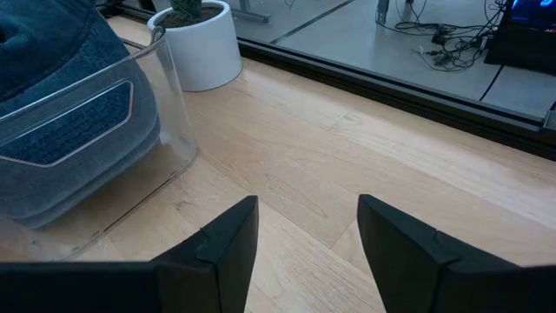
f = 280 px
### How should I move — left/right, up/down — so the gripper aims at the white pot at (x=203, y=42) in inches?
Left: 3.6 inches, up: 2.6 inches.

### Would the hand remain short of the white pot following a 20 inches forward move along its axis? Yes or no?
No.

